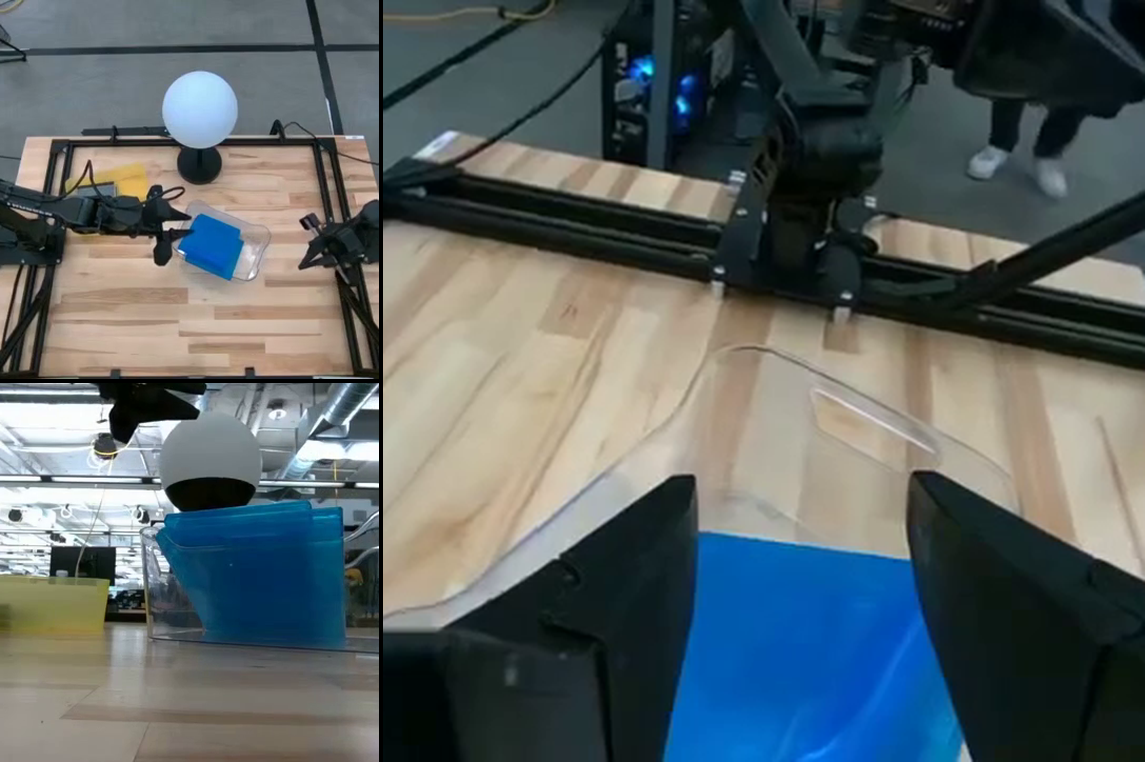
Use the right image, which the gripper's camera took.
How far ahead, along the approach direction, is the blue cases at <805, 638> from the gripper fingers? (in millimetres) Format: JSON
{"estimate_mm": 123}
